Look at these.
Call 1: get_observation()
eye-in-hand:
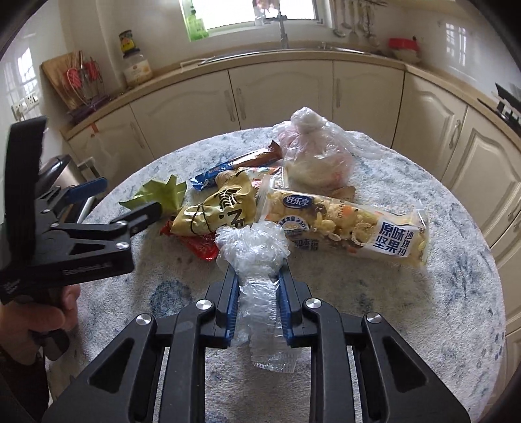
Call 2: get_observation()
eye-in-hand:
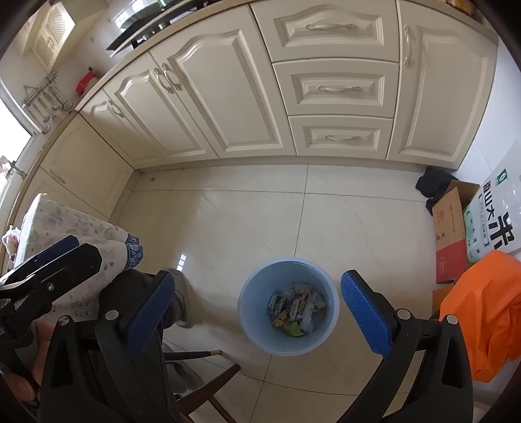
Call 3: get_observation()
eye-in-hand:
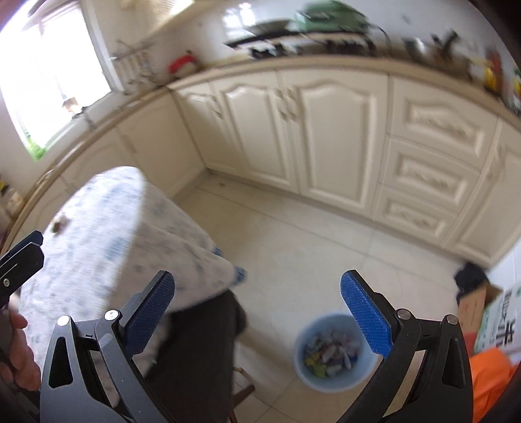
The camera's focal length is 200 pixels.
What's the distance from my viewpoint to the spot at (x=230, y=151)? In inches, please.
43.9 inches.
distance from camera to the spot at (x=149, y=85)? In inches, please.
48.9 inches.
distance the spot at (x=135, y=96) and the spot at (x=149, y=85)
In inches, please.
5.9 inches.
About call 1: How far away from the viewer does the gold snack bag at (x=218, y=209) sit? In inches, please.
6.0 inches.
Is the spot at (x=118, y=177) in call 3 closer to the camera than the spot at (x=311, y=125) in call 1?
No.
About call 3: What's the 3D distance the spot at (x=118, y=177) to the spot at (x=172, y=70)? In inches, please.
58.8 inches.
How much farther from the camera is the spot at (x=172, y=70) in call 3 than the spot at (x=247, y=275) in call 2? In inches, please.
20.9 inches.
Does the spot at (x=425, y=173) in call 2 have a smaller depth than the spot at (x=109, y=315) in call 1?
No.
